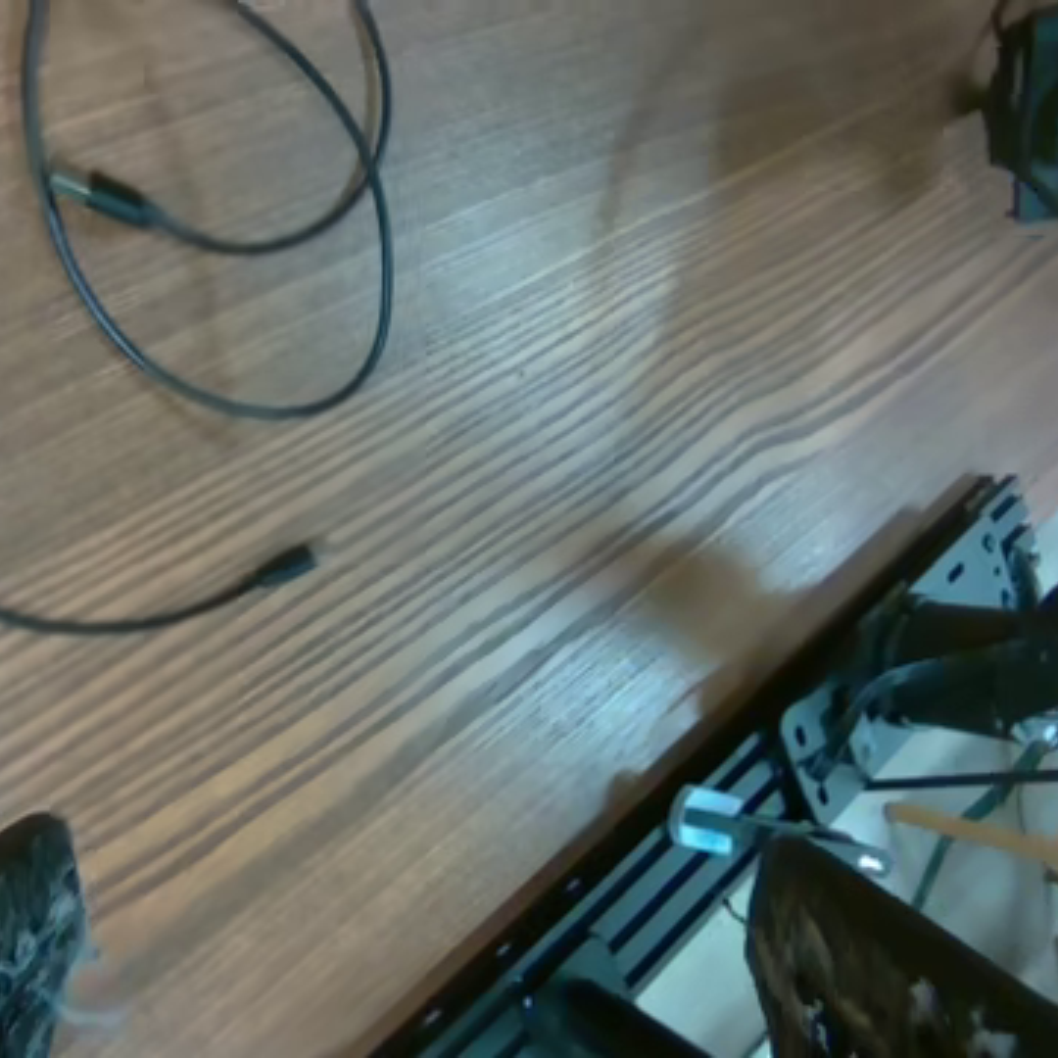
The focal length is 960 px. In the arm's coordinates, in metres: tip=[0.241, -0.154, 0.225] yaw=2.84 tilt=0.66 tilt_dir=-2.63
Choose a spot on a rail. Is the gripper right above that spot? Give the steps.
Rail: at (653, 900)
Spot straight below the gripper: (69, 636)
Error right in the image: about 0.242 m
Error up in the image: about -0.124 m
Image right, in the arm's axes = (cos(yaw), sin(yaw)) = (cos(2.84), sin(2.84)) = (-0.955, 0.297)
Image up, in the arm's axes = (-sin(yaw), cos(yaw)) = (-0.297, -0.955)
Move = error right * image right + error up * image up = 0.242 * (-0.955, 0.297) + (-0.124) * (-0.297, -0.955) = (-0.194, 0.190) m
New position = tip + move = (0.241, -0.154) + (-0.194, 0.190) = (0.047, 0.036) m
Distance to move = sqrt((-0.194)^2 + 0.190^2) = 0.272 m
Lined up (within 0.02 m)? 0.272 >= 0.02, so no
